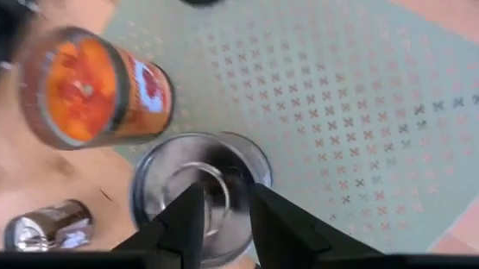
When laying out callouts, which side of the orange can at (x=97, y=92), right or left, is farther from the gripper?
left
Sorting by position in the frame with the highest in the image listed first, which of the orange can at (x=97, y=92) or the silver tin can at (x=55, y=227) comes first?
the orange can
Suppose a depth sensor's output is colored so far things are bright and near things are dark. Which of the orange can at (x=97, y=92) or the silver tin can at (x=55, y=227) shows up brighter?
the silver tin can
